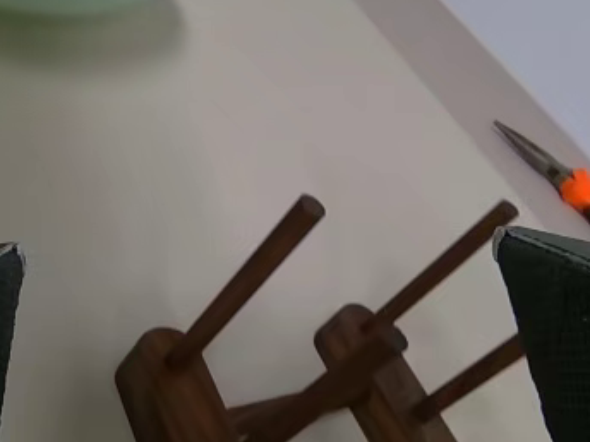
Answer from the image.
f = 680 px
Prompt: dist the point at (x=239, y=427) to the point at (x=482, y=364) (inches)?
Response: About 4.0 inches.

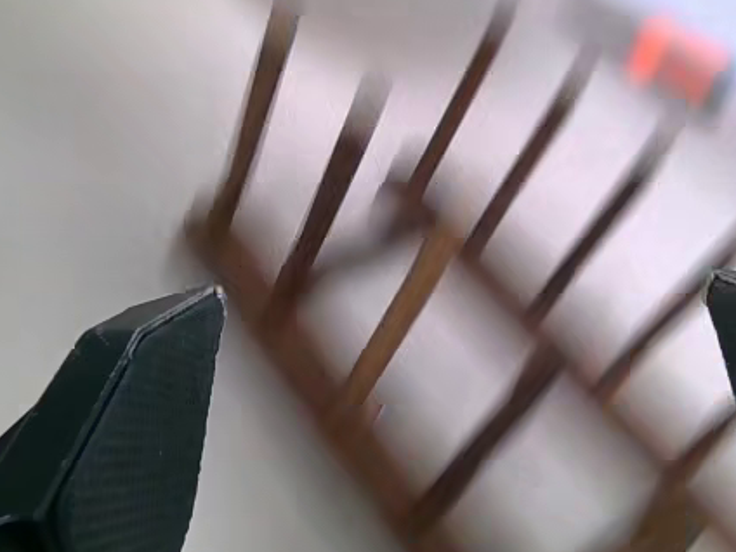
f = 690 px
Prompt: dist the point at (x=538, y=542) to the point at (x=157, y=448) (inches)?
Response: About 5.8 inches.

